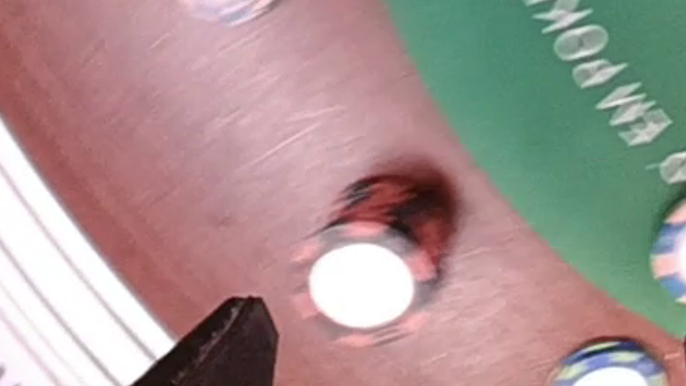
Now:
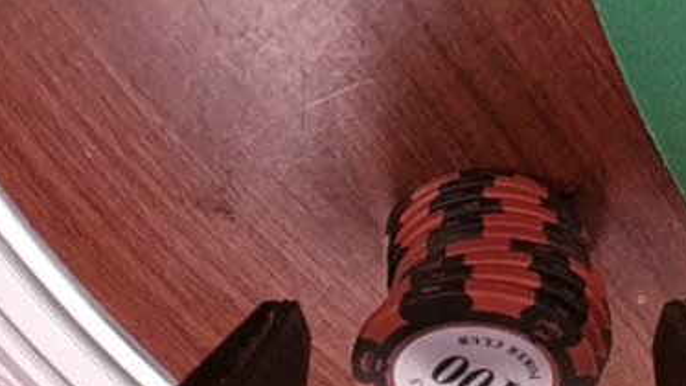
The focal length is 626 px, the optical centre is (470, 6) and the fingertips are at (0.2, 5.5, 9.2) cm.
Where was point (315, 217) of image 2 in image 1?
[282, 219]
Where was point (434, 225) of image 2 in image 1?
[344, 208]
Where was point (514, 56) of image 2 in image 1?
[383, 110]
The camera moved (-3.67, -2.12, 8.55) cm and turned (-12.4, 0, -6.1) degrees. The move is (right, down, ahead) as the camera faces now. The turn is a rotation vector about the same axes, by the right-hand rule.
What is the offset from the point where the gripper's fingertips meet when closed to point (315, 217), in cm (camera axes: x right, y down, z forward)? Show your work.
Same point in image 1: (282, 219)
Lens distortion: significant, but it mostly cancels in the depth
Corrected for the turn = (282, 219) rotated by (12.4, 0, 6.1) degrees = (277, 57)
Shift in y = 57 - 217 = -160 px
Pixels from centre = 57 - 6 = 51 px
Depth = (focal length × move down - pixels from centre × move ahead) / shift = (626 × (-2.12) - 51 × 8.55) / (-160) = (-1327.12 - 436.05) / (-160) = -1763.17 / (-160) = 11.0 cm
Right of the camera ≈ -2.9 cm
Down from the camera ≈ 4.0 cm
From the fingertips = (right, down, depth) - fingertips = (-2.9, 4.0, 11.0) - (0.2, 5.5, 9.2) = (-3.1, -1.5, 1.8) cm
Between the fingers? no
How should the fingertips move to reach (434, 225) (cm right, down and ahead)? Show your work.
Same point in image 1: (344, 208)
Lens distortion: small
Corrected for the turn = (344, 208) rotated by (12.4, 0, 6.1) degrees = (336, 53)
Shift in y = 53 - 225 = -172 px
Pixels from centre = 53 - 6 = 47 px
Depth = (focal length × move down - pixels from centre × move ahead) / shift = (626 × (-2.12) - 47 × 8.55) / (-172) = (-1327.12 - 401.85) / (-172) = -1728.97 / (-172) = 10.1 cm
Right of the camera ≈ -0.6 cm
Down from the camera ≈ 3.7 cm
From the fingertips = (right, down, depth) - fingertips = (-0.6, 3.7, 10.1) - (0.2, 5.5, 9.2) = (-0.8, -1.8, 0.9) cm
Between the fingers? no
